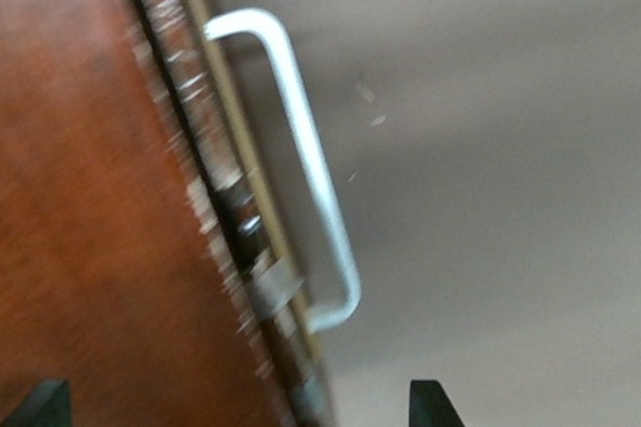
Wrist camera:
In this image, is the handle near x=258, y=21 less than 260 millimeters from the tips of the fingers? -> yes
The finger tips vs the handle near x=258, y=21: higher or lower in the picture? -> lower
